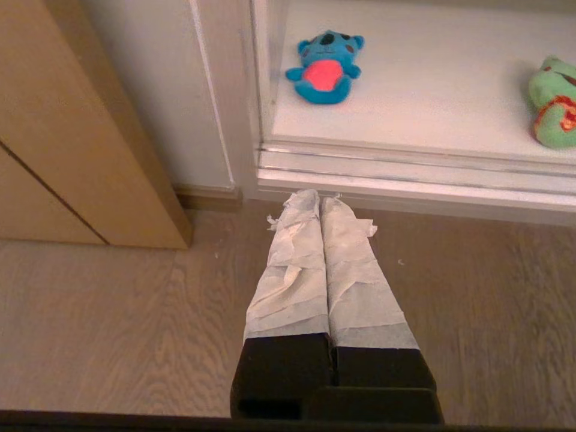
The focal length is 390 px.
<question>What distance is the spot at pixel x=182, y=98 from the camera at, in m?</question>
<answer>0.52</answer>
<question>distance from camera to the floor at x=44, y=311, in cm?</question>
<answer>68</answer>
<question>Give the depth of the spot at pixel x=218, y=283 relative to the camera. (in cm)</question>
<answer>72</answer>
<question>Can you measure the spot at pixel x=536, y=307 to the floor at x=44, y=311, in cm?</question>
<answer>89</answer>
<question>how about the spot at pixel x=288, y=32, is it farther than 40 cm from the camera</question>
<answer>Yes</answer>
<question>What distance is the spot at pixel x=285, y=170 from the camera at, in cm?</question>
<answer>74</answer>
